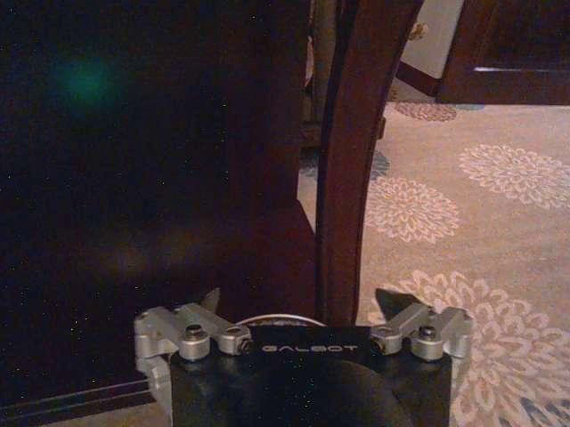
(1) The spot at pixel (213, 40) is how far from the camera (inches)? Return JSON.
Solution: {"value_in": 25.0}
(2) distance from camera to the spot at pixel (362, 139) (inches)? Return JSON.
Solution: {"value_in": 17.5}
(3) If I'm looking through this camera, how far away is the spot at pixel (346, 268) (inches)? Return JSON.
Solution: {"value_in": 21.7}
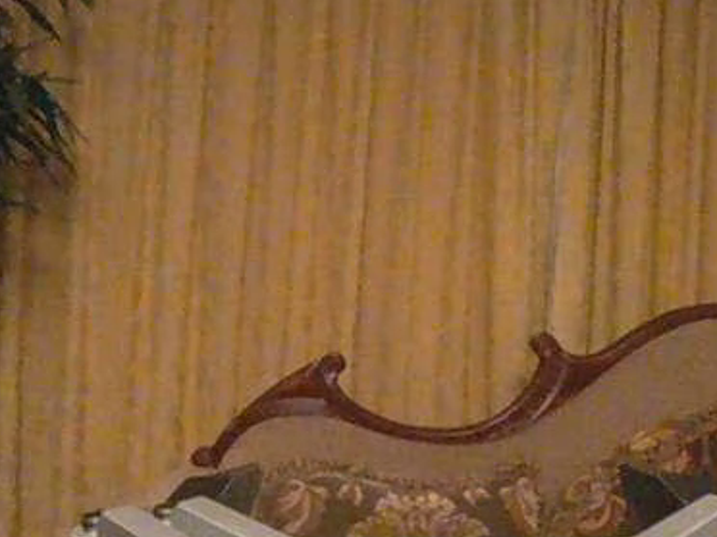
(4) The spot at pixel (189, 97) is how far from the camera (inches)? Return JSON.
Solution: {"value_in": 97.7}
(5) distance from camera to the spot at pixel (174, 424) (inches)? Return JSON.
Solution: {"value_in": 98.2}
(6) If I'm looking through this camera, how far away is the spot at pixel (249, 47) (inches)? Return JSON.
Solution: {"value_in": 97.9}
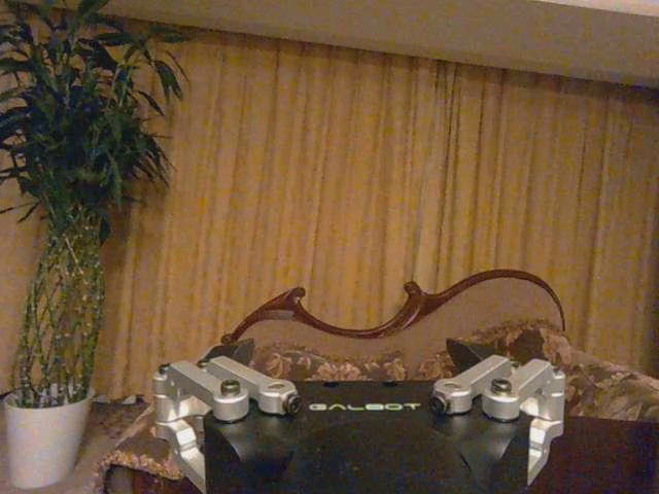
(7) The spot at pixel (513, 225) is how far from the camera (inches)? Return JSON.
Solution: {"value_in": 102.4}
(8) distance from camera to the spot at pixel (143, 222) (inches)? Return JSON.
Solution: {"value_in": 95.2}
(9) If I'm looking through this camera, how far away is the spot at pixel (581, 86) (inches)? Return JSON.
Solution: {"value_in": 103.7}
